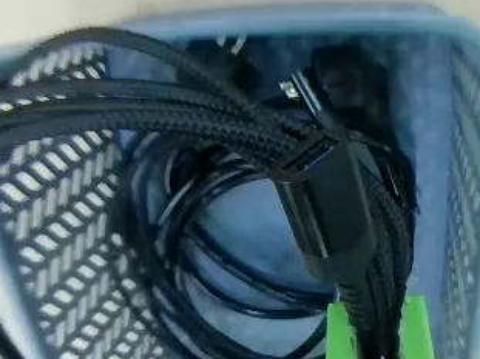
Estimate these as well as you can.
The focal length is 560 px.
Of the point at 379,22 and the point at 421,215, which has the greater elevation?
The point at 379,22

